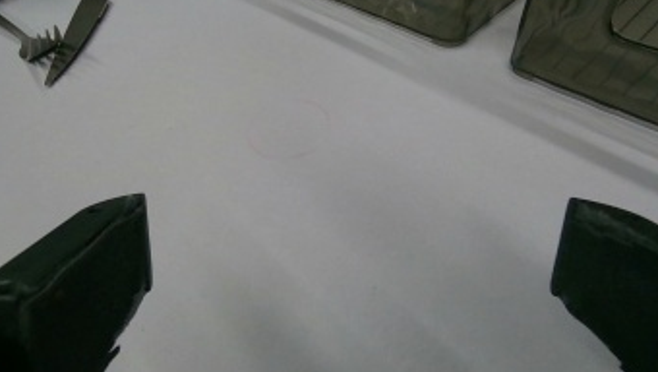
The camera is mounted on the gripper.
Query: i need the depth for the fork seen at column 24, row 35
A) 28.1cm B) 108.7cm C) 69.2cm D) 44.1cm
Result: A)
Query: Distance between the fork seen at column 24, row 35 and the spot at column 279, row 86 please
A) 12.7cm B) 20.7cm
Result: B)
Query: What's the distance to the spot at column 285, row 138 from the camera position?
A) 30.2cm B) 12.2cm C) 19.2cm D) 7.8cm
Result: C)
Query: I'd like the distance from the camera to the spot at column 523, row 53.
A) 10.0cm B) 19.6cm
Result: B)
Query: Give me the direct distance from the spot at column 273, row 235 to the spot at column 285, row 138.
A) 5.1cm B) 2.5cm
Result: A)
Query: Not the pixel distance, the real one: how far is the spot at column 341, row 53 from the spot at column 320, row 208?
A) 4.8cm B) 10.2cm
Result: B)
Query: Depth estimate for the spot at column 196, row 155, please.
A) 34.0cm B) 19.1cm
Result: B)
Query: Between the spot at column 273, row 235 and the spot at column 279, row 86, which is further from where the shot was taken?
A) the spot at column 273, row 235 B) the spot at column 279, row 86
Result: B)
